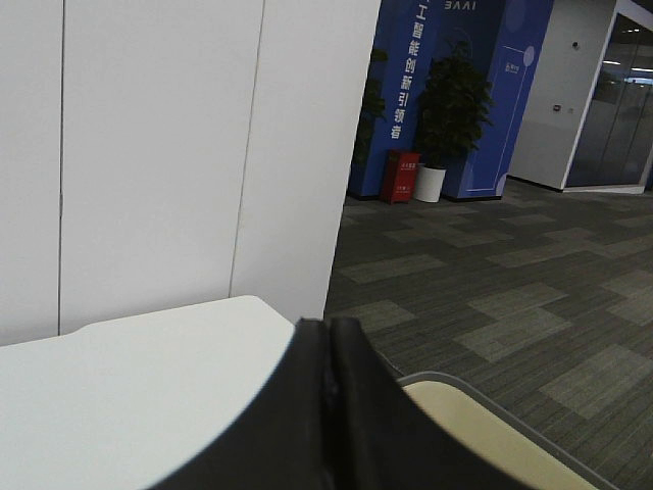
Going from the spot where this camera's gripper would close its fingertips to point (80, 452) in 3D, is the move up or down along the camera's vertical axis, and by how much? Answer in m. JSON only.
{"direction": "down", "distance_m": 0.301}

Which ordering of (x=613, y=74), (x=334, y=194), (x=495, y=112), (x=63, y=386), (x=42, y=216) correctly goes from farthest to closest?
1. (x=613, y=74)
2. (x=495, y=112)
3. (x=334, y=194)
4. (x=42, y=216)
5. (x=63, y=386)

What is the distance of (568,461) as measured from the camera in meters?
0.603

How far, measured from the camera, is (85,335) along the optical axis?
3.360ft

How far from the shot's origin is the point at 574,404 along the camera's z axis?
239.6 centimetres

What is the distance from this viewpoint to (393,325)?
2.875 meters

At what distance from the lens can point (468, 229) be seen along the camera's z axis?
5.061 meters

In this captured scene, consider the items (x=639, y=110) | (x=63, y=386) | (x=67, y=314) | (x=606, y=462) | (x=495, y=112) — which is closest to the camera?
(x=63, y=386)

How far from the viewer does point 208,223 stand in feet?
3.987

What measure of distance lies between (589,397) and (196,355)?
2206 millimetres

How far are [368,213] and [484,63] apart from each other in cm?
231.6

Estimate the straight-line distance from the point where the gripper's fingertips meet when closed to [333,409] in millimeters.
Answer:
20

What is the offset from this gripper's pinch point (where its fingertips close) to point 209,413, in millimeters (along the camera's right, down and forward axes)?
(-194, 290, 733)

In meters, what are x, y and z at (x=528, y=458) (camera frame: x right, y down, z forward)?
(0.247, 0.287, 0.618)

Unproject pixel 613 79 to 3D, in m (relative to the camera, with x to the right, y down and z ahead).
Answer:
(4.130, -2.050, 7.264)

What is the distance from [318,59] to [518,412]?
182.2 centimetres

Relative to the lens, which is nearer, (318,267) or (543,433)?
(318,267)

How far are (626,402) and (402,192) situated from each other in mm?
3405

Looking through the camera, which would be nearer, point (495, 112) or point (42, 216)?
point (42, 216)

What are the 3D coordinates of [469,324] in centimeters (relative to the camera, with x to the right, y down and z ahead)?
(87.1, 60.9, 303.3)

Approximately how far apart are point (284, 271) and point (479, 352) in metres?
1.682

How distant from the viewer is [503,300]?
3466 millimetres

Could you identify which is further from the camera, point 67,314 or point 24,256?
point 67,314

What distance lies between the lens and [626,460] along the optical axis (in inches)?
81.15

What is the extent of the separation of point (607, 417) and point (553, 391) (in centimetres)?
24.3

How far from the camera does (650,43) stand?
7.428 meters

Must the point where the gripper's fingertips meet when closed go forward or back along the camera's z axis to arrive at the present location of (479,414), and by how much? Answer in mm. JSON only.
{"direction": "forward", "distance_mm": 538}
